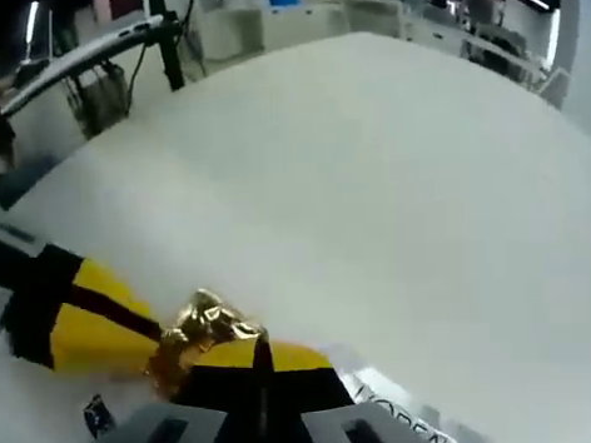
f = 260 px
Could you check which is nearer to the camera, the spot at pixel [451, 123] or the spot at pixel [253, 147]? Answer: The spot at pixel [253, 147] is the nearer one.
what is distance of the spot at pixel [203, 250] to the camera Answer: Depth: 16 centimeters.
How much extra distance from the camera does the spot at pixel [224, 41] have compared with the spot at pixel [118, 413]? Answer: 250 centimeters behind.
